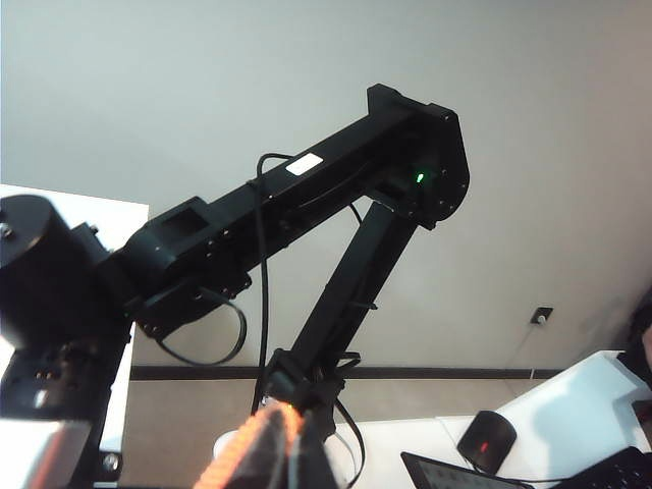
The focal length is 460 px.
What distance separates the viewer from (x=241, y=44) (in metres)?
1.057

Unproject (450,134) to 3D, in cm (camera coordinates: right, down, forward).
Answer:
(10.0, -9.5, 39.9)

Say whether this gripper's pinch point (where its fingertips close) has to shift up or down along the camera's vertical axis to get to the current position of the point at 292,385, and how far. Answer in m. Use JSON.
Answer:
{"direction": "down", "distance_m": 0.105}

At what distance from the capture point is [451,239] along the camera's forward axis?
64.03 inches

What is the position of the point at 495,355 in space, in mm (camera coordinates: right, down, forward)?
(730, 497, 2105)

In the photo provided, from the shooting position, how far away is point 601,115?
1.536 metres

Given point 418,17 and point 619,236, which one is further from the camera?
point 619,236

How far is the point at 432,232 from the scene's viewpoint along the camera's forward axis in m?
1.592

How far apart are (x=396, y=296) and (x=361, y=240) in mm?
1264

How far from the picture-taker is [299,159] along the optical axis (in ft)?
1.176

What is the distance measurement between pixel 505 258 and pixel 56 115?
1497 mm

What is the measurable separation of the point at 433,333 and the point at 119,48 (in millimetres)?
1460

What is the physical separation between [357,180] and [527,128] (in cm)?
127.8

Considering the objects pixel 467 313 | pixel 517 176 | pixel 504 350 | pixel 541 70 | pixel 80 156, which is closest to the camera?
pixel 80 156

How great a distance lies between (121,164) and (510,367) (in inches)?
74.62

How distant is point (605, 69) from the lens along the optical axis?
1.439 metres

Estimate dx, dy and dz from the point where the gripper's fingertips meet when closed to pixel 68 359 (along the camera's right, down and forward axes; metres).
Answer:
(-0.136, 0.024, 0.159)

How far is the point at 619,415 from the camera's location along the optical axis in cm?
67.3

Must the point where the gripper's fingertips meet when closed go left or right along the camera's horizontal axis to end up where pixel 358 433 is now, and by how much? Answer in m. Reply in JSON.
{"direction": "right", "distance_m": 0.039}

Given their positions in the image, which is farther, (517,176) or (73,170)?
(517,176)

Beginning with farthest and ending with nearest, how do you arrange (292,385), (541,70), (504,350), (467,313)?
(504,350)
(467,313)
(541,70)
(292,385)

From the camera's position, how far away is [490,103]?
136.7cm

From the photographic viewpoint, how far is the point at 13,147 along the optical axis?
3.392 ft

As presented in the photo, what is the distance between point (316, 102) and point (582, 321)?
5.643 ft

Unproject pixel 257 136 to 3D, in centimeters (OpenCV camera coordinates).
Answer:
(-19.7, -27.9, 117.6)

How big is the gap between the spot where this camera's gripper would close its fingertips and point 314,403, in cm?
41.0

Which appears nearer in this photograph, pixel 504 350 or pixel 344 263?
pixel 344 263
